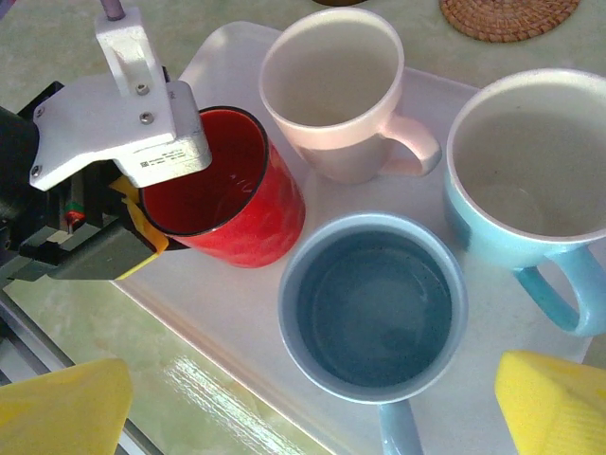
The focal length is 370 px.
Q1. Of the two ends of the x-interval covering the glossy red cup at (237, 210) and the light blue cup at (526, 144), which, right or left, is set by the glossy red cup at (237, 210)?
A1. left

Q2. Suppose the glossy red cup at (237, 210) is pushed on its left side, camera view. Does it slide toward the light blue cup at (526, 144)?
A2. yes

